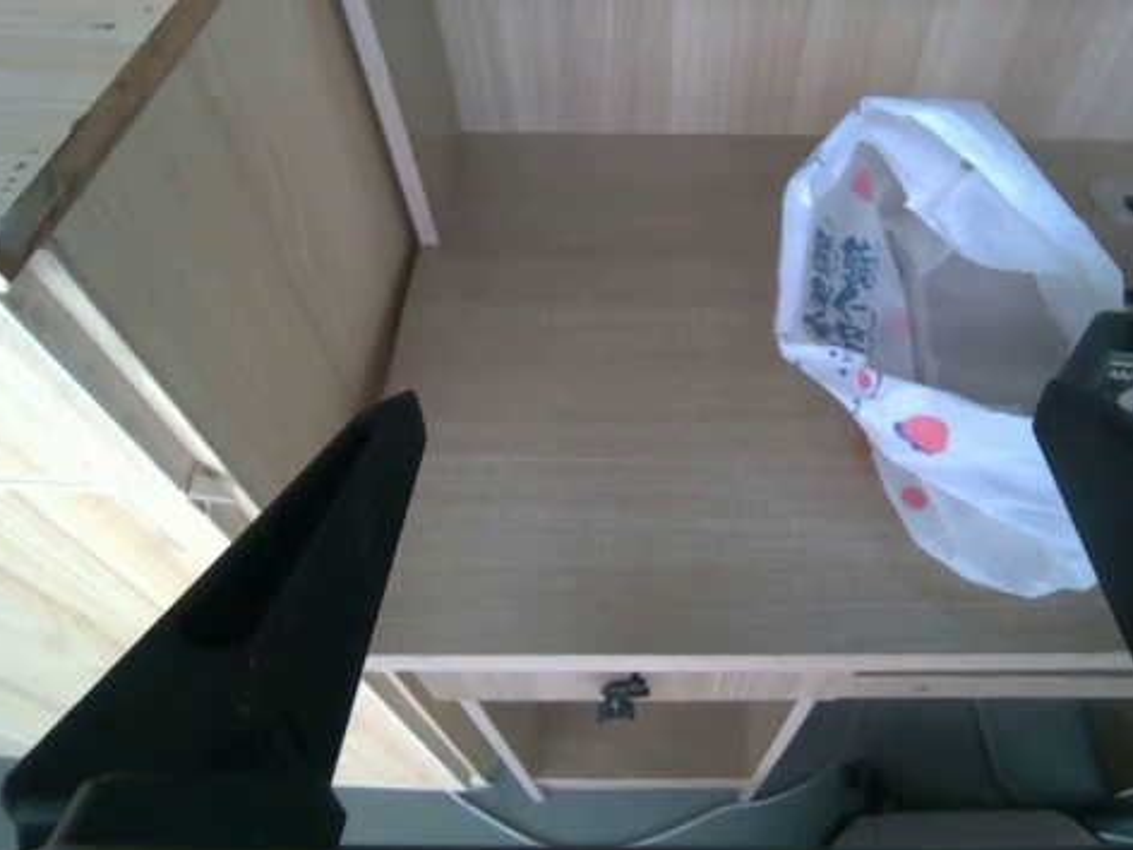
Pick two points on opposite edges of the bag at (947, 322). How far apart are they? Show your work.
True span ~ 27.7 cm
Endpoints: (933, 554), (962, 101)
Span in pixels = sqrt((962 - 933)**2 + (554 - 101)**2) = 454 px
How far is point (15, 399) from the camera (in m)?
0.318
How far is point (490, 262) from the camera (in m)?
0.622
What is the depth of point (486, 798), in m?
1.074
